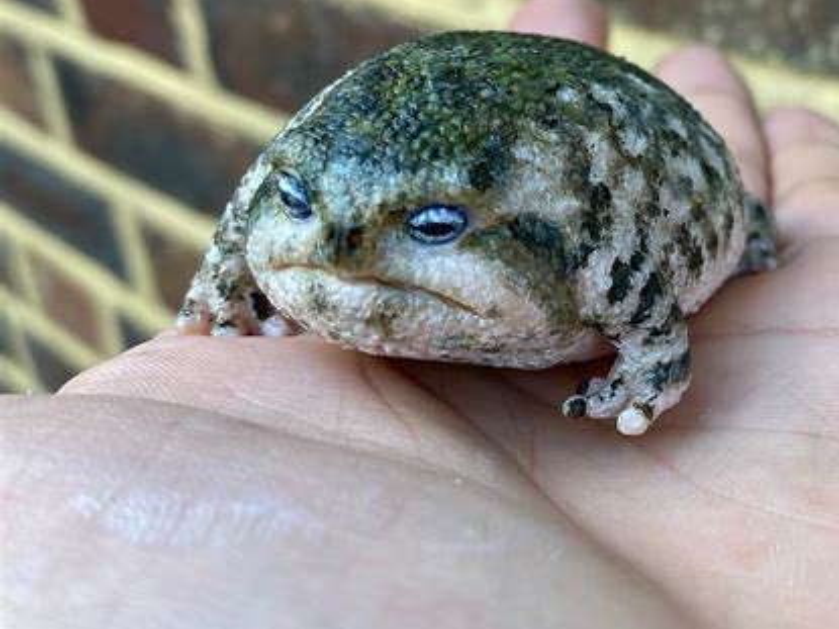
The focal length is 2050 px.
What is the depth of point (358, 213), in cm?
21.4
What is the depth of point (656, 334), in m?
0.230
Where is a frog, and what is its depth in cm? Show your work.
Location: (490, 217)
Edge pixels: (223, 217), (773, 225)
Span in pixels = sqrt((773 - 223)^2 + (225 - 217)^2) = 550 px
Physical span: about 6.0 cm
Distance from the camera = focal length * physical span / span in pixels = 2050 * 6.0 / 550 = 22.4 cm
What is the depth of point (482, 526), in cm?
20.1
